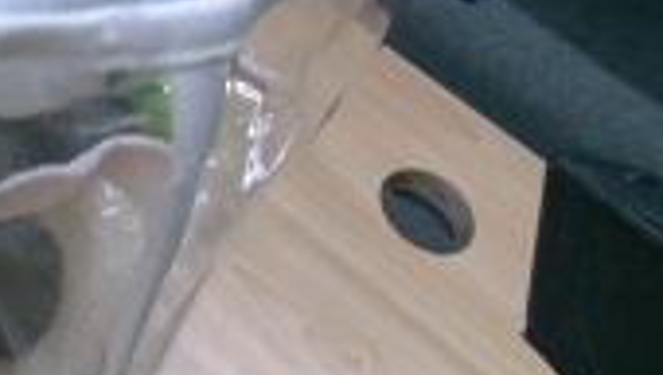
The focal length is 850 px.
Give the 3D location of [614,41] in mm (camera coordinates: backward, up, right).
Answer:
(-1800, 294, 550)

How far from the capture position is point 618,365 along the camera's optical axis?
0.297 feet

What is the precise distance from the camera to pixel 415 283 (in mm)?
397

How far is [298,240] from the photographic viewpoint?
38.4 cm

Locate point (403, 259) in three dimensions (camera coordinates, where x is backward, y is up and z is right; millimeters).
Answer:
(-403, -33, 31)

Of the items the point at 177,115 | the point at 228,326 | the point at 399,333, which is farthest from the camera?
the point at 399,333

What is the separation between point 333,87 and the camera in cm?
44.6

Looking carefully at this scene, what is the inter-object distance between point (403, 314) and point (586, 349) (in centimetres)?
29.1

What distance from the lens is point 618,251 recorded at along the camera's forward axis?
0.090m

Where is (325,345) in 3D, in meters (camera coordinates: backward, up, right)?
(-0.358, -0.065, -0.004)

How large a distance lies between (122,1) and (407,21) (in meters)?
1.413

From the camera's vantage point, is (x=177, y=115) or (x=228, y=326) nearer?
(x=177, y=115)

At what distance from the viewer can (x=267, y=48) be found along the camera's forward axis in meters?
0.420

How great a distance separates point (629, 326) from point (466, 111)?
1.311 feet

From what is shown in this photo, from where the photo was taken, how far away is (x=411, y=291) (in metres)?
0.393

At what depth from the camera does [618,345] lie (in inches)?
3.56

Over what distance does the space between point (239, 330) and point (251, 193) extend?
0.066 m

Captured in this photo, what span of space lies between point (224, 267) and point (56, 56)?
0.778 feet

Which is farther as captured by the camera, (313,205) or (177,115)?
(313,205)

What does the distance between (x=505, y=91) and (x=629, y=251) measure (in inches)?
59.76

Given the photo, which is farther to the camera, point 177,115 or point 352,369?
point 352,369

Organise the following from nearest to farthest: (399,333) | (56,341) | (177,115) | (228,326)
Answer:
(177,115) < (56,341) < (228,326) < (399,333)

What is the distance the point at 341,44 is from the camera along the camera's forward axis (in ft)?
1.535
